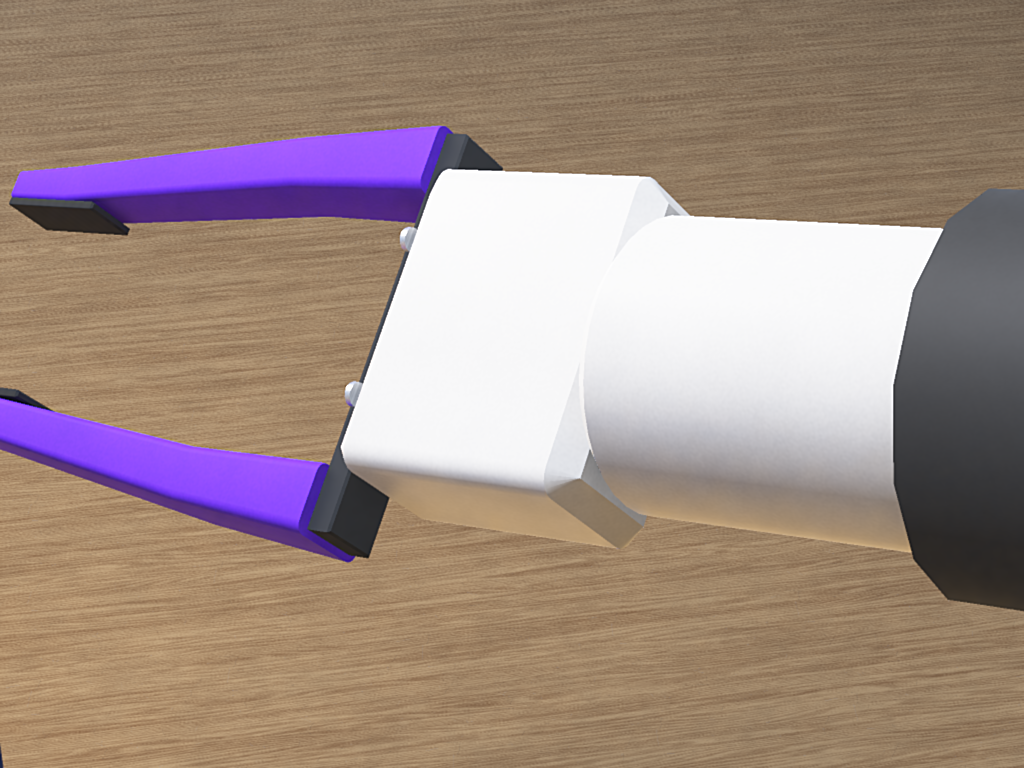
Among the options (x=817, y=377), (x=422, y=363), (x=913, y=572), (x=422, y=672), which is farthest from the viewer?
(x=913, y=572)

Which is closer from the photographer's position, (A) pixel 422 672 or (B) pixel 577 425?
(B) pixel 577 425

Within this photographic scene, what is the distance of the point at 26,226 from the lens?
318.5 centimetres

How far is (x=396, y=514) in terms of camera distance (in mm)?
2446

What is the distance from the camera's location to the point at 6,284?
301.0 cm

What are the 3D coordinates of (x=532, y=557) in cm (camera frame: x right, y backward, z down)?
(2.1, -236.1, 17.4)

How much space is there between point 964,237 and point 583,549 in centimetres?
200.3

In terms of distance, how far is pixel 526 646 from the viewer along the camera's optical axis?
7.259ft

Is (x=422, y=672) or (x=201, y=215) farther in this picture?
(x=422, y=672)

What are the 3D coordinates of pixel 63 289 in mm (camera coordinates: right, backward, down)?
(-571, -2991, -120)

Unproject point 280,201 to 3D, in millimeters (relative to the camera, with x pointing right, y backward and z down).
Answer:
(-50, -512, -40)

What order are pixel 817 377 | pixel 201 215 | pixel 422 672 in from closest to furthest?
pixel 817 377 < pixel 201 215 < pixel 422 672

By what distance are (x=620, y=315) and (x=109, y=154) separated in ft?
10.144

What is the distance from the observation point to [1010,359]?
0.362 m

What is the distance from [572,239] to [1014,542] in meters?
0.113

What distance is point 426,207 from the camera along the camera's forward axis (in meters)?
0.470

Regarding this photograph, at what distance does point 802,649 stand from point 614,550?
254 millimetres

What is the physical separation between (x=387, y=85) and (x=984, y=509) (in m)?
3.356

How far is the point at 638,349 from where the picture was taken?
0.410m

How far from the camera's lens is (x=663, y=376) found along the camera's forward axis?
0.407m

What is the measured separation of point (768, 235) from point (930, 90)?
326.9 centimetres

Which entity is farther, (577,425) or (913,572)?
(913,572)

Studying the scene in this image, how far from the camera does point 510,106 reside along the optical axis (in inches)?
140.82
